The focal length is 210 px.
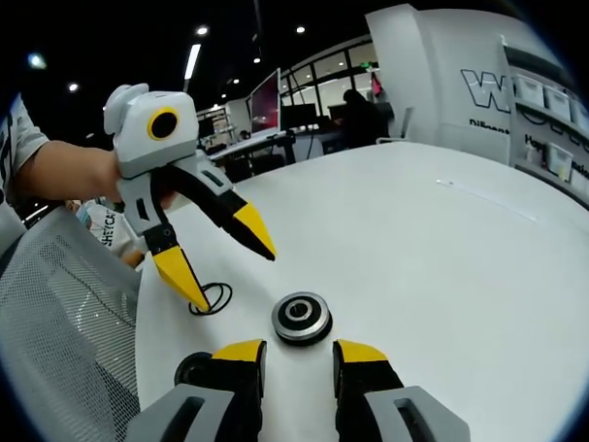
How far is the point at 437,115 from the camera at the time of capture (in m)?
1.473

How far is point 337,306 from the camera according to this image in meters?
0.155

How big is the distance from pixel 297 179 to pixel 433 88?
2.049 meters

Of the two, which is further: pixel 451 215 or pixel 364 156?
pixel 364 156

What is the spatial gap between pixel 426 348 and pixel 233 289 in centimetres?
18.2

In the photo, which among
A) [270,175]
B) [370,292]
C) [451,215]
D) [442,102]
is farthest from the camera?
[442,102]

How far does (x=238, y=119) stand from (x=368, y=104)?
3589 mm

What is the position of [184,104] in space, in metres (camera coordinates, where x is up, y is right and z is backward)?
(0.098, -0.089, -0.132)

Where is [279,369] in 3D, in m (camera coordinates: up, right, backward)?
(-0.100, -0.011, -0.113)

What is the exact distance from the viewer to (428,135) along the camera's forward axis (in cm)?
162.8

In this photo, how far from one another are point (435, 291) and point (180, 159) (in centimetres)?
26.1

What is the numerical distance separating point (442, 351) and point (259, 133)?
847 mm

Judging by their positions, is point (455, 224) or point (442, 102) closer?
point (455, 224)

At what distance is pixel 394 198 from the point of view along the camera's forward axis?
0.318 meters

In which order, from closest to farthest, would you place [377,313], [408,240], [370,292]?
[377,313] → [370,292] → [408,240]

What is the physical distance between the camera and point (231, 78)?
3.566 metres

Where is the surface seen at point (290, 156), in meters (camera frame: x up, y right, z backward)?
(0.254, -0.016, -0.788)

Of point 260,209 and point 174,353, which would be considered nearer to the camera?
point 174,353

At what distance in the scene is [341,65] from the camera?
299.4cm

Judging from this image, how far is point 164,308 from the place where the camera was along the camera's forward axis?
0.179m

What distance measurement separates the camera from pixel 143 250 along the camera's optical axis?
11.4 cm

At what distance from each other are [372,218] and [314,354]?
0.204m

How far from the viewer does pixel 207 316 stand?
0.542 ft
